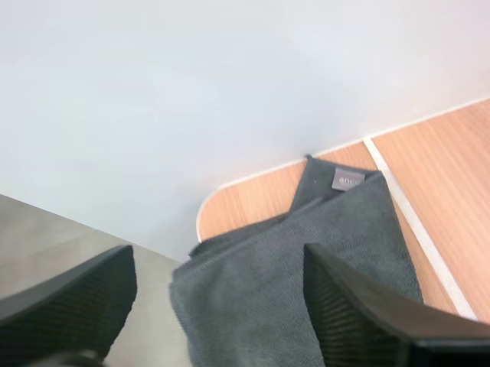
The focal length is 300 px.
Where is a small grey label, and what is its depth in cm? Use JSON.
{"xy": [349, 180], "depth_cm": 35.6}
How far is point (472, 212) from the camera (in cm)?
31.3
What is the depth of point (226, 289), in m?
0.282
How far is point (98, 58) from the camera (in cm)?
16.2
